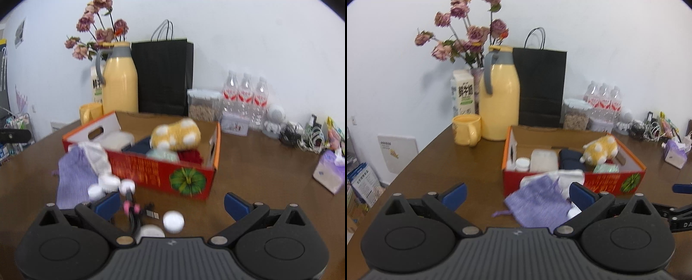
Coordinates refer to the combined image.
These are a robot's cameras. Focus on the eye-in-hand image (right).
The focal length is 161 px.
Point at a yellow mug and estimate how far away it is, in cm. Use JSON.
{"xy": [467, 131], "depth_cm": 46.9}
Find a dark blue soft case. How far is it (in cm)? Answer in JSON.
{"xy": [570, 160], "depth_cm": 38.3}
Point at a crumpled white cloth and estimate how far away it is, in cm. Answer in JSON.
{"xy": [569, 176], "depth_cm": 26.5}
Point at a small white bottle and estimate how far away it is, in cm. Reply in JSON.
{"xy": [522, 164], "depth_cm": 38.8}
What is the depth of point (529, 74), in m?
0.579
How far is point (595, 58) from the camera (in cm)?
60.9
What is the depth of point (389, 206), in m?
0.065
